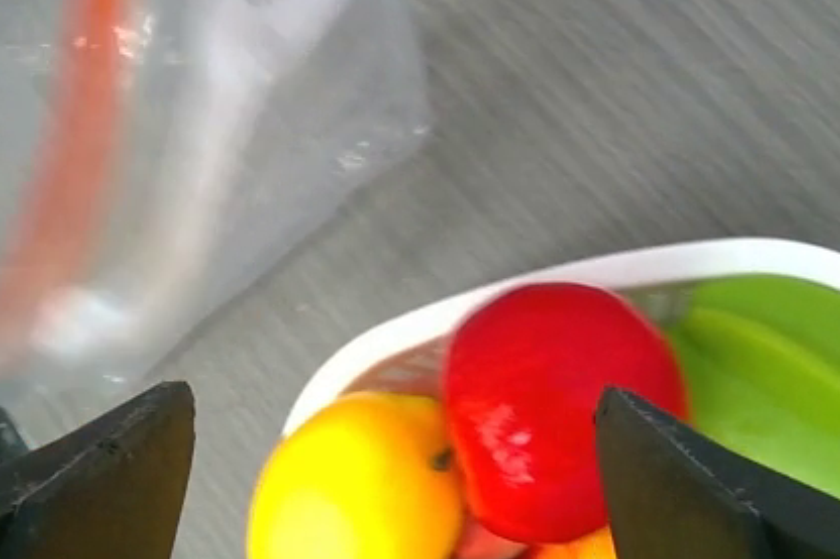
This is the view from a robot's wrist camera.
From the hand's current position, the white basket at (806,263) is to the right.
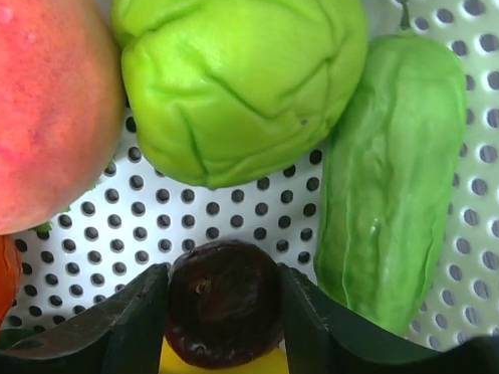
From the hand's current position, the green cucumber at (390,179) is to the right.
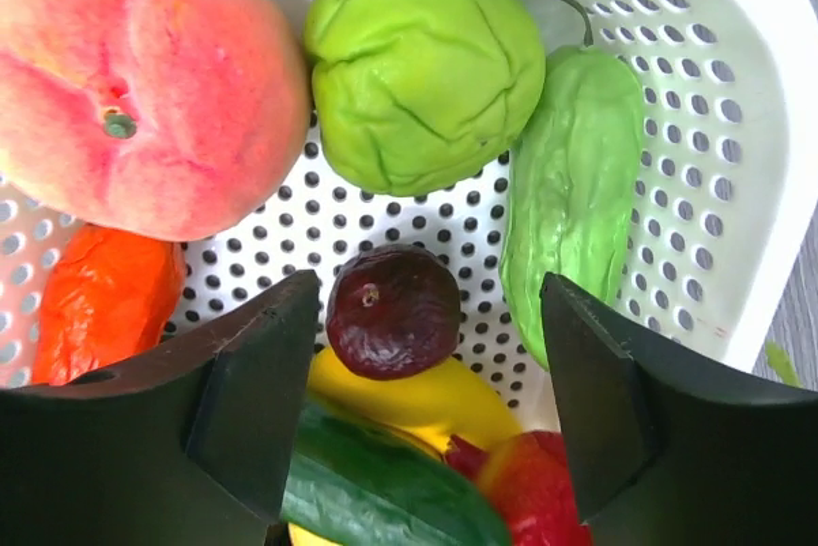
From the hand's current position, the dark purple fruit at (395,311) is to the left.
